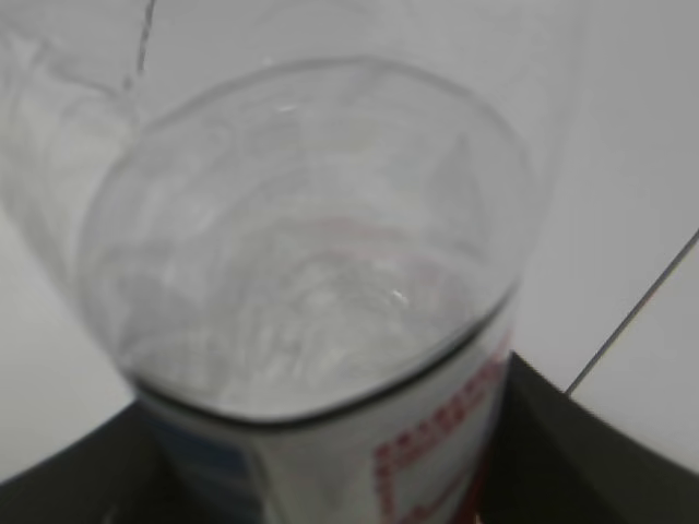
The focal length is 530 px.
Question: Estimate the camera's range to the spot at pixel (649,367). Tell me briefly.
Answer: Estimated at 0.324 m.

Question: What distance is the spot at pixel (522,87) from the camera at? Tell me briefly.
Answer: I'd estimate 0.313 m.

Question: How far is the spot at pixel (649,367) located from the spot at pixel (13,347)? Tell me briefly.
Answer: approx 0.349 m

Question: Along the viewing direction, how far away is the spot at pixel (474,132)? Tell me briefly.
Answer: 0.314 m, roughly.

